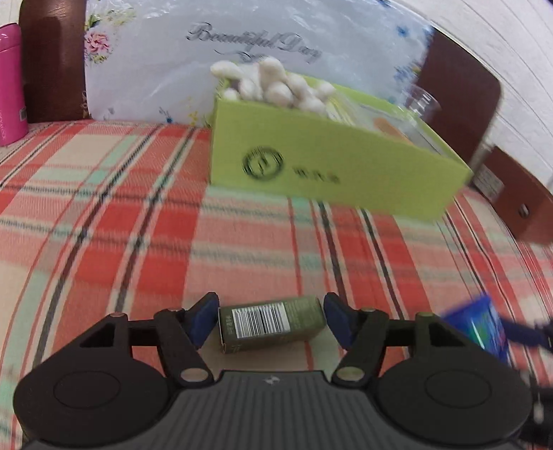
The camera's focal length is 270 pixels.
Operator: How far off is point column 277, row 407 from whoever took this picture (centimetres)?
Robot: It's roughly 4.6 centimetres from the lens.
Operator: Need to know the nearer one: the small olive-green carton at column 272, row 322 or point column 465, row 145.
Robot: The nearer one is the small olive-green carton at column 272, row 322.
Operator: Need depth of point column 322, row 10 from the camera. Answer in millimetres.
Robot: The depth is 251 millimetres.
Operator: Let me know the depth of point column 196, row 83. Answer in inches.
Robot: That's 12.1 inches.
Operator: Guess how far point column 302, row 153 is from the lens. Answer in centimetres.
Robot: The depth is 22.2 centimetres.
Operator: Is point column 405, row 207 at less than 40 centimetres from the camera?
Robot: yes
